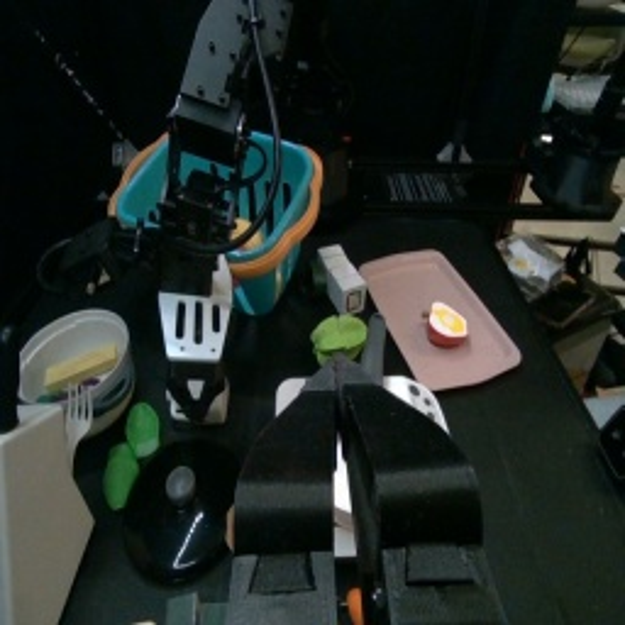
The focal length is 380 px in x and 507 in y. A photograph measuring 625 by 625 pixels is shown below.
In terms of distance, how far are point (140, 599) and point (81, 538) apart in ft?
0.222

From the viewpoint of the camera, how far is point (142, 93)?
0.774m

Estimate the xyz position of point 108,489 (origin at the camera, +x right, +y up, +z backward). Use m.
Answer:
(-0.197, -0.126, -0.365)

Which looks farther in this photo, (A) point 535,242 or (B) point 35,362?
(A) point 535,242

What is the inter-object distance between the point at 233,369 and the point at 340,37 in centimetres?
50.8

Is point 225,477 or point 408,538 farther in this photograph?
point 225,477

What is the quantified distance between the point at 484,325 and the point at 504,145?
39.0 centimetres

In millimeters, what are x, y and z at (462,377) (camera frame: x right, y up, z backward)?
(175, -54, -448)

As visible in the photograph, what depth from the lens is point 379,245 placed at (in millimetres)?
623

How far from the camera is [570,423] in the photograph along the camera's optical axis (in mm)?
412

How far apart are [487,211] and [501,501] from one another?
1.403 feet

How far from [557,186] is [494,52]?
21.3 cm

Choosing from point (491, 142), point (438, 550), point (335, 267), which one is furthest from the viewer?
point (491, 142)

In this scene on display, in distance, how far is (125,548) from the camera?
33.7 cm

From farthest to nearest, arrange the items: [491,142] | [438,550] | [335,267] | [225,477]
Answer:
[491,142] → [335,267] → [225,477] → [438,550]

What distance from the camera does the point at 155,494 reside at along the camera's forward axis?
355 mm

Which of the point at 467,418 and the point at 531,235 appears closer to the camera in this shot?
the point at 467,418

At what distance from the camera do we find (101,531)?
13.68 inches

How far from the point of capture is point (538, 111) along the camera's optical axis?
71.8 cm

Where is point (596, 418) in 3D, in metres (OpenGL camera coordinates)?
(0.316, -0.086, -0.423)

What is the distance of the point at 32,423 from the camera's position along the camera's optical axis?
0.274m

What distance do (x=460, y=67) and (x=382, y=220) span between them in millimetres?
271

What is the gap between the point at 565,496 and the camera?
0.361m
